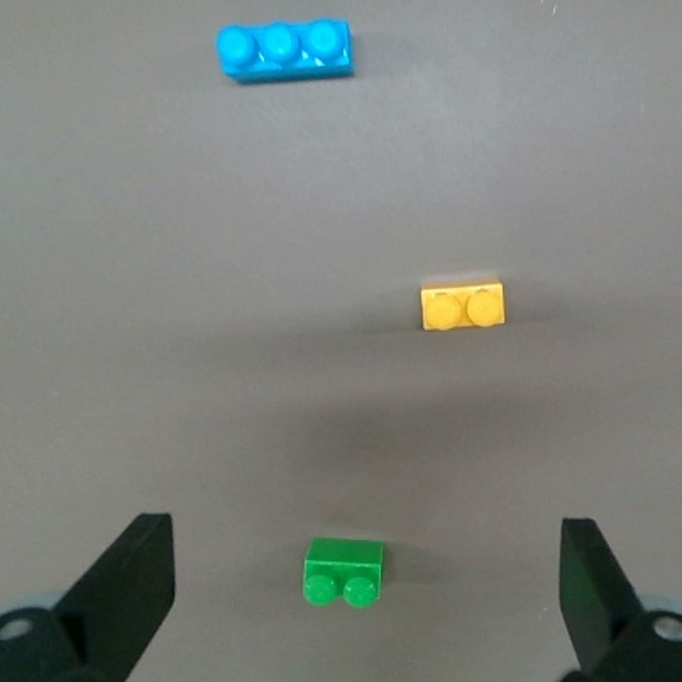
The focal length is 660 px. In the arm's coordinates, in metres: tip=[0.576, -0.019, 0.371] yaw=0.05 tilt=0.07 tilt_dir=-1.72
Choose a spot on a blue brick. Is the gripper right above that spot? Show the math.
Blue brick: pixel (283, 51)
Spot straight below the gripper: (405, 288)
Gap right in the image ≈ -0.081 m
Gap up in the image ≈ 0.179 m
Image right, in the arm's axes = (cos(yaw), sin(yaw)) = (cos(0.05), sin(0.05)) = (0.999, 0.050)
Image up, in the arm's axes = (-sin(yaw), cos(yaw)) = (-0.050, 0.999)
Move = gap right · image right + gap up · image up = -0.081 · (0.999, 0.050) + 0.179 · (-0.050, 0.999) = (-0.090, 0.175) m
Goal = tip + move = (0.576, -0.019) + (-0.090, 0.175) = (0.486, 0.156) m
Distance to move = √((-0.090)² + 0.175²) = 0.197 m
Lined up (within 0.02 m)? 0.197 ≥ 0.02, so no
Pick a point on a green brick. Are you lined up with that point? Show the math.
Green brick: pixel (344, 567)
Spot straight below the gripper: (405, 288)
Gap right in the image ≈ -0.052 m
Gap up in the image ≈ -0.221 m
Image right, in the arm's axes = (cos(yaw), sin(yaw)) = (cos(0.05), sin(0.05)) = (0.999, 0.050)
Image up, in the arm's axes = (-sin(yaw), cos(yaw)) = (-0.050, 0.999)
Move = gap right · image right + gap up · image up = -0.052 · (0.999, 0.050) + (-0.221) · (-0.050, 0.999) = (-0.041, -0.223) m
Goal = tip + move = (0.576, -0.019) + (-0.041, -0.223) = (0.535, -0.242) m
Distance to move = √((-0.041)² + (-0.223)²) = 0.227 m
Lined up (within 0.02 m)? 0.227 ≥ 0.02, so no
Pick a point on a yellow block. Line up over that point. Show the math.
Yellow block: pixel (476, 302)
Spot straight below the gripper: (405, 288)
Gap right in the image ≈ 0.055 m
Gap up in the image ≈ -0.005 m
Image right, in the arm's axes = (cos(yaw), sin(yaw)) = (cos(0.05), sin(0.05)) = (0.999, 0.050)
Image up, in the arm's axes = (-sin(yaw), cos(yaw)) = (-0.050, 0.999)
Move = gap right · image right + gap up · image up = 0.055 · (0.999, 0.050) + (-0.005) · (-0.050, 0.999) = (0.055, -0.002) m
Goal = tip + move = (0.576, -0.019) + (0.055, -0.002) = (0.631, -0.021) m
Distance to move = √(0.055² + (-0.002)²) = 0.055 m
Already lined up (within 0.02 m)? 0.055 ≥ 0.02, so no
